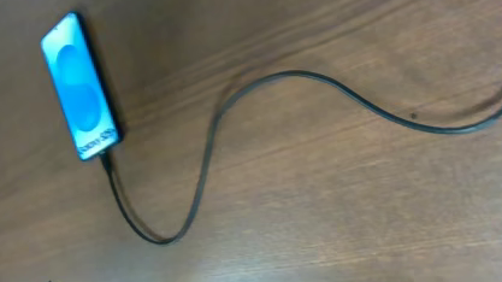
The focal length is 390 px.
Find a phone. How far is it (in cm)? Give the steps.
Pixel: (87, 112)
Edge pixels: (57, 25), (101, 152)
Span in pixels = sqrt((101 - 57)^2 + (152 - 25)^2) = 134 px
True span: about 15.9 cm
Distance = focal length * true span / span in pixels = 390 * 15.9 / 134 = 46.3 cm
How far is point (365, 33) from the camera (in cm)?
30.2
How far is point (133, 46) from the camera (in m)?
0.41
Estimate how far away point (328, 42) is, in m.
0.32
